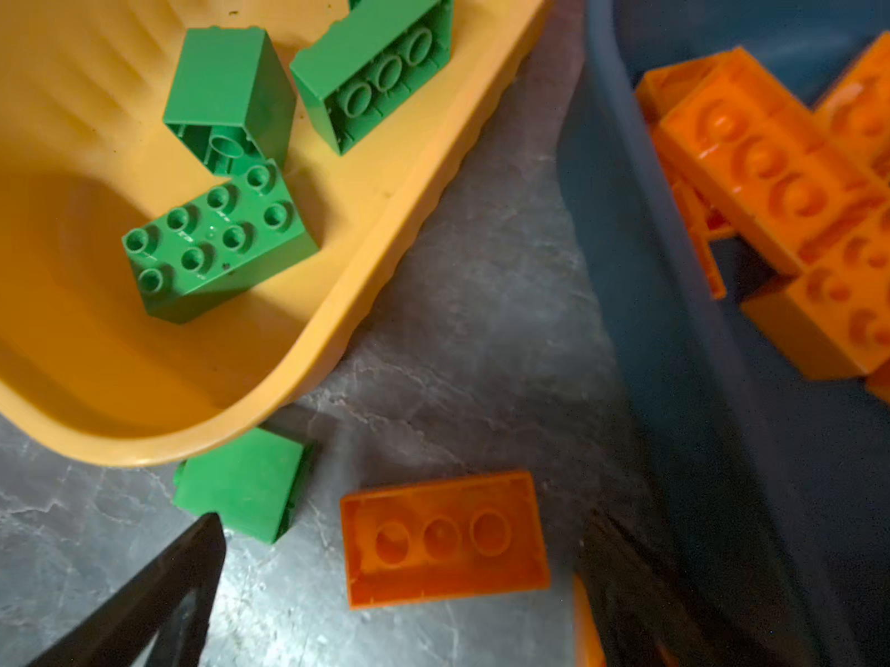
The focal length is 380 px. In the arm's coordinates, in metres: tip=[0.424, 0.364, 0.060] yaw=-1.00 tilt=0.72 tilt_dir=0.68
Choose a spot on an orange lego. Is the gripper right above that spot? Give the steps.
Orange lego: at (438, 540)
Spot straight below the gripper: (399, 517)
Gap right in the image ≈ 0.011 m
Gap up in the image ≈ -0.006 m
Image right, in the arm's axes = (cos(yaw), sin(yaw)) = (cos(-1.00), sin(-1.00)) = (0.540, -0.841)
Image up, in the arm's axes = (-sin(yaw), cos(yaw)) = (0.841, 0.540)
Move = gap right × image right + gap up × image up = 0.011 × (0.540, -0.841) + (-0.006) × (0.841, 0.540) = (0.001, -0.012) m
Target = tip + move = (0.424, 0.364) + (0.001, -0.012) = (0.425, 0.352) m
Length of the move = √(0.001² + (-0.012)²) = 0.012 m
Lined up (within 0.02 m)? 0.012 < 0.02, so yes
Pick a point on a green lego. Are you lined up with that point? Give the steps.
Green lego: at (230, 107)
Spot straight below the gripper: (399, 517)
Gap right in the image ≈ -0.057 m
Gap up in the image ≈ 0.127 m
Image right, in the arm's axes = (cos(yaw), sin(yaw)) = (cos(-1.00), sin(-1.00)) = (0.540, -0.841)
Image up, in the arm's axes = (-sin(yaw), cos(yaw)) = (0.841, 0.540)
Move = gap right × image right + gap up × image up = -0.057 × (0.540, -0.841) + 0.127 × (0.841, 0.540) = (0.076, 0.117) m
Target = tip + move = (0.424, 0.364) + (0.076, 0.117) = (0.500, 0.481) m
Length of the move = √(0.076² + 0.117²) = 0.140 m
Lined up (within 0.02 m)? 0.140 ≥ 0.02, so no
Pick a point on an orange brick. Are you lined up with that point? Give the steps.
Orange brick: at (745, 142)
Spot straight below the gripper: (399, 517)
Gap right in the image ≈ 0.117 m
Gap up in the image ≈ 0.109 m
Image right, in the arm's axes = (cos(yaw), sin(yaw)) = (cos(-1.00), sin(-1.00)) = (0.540, -0.841)
Image up, in the arm's axes = (-sin(yaw), cos(yaw)) = (0.841, 0.540)
Move = gap right × image right + gap up × image up = 0.117 × (0.540, -0.841) + 0.109 × (0.841, 0.540) = (0.155, -0.040) m
Target = tip + move = (0.424, 0.364) + (0.155, -0.040) = (0.579, 0.324) m
Length of the move = √(0.155² + (-0.040)²) = 0.160 m
Lined up (within 0.02 m)? 0.160 ≥ 0.02, so no
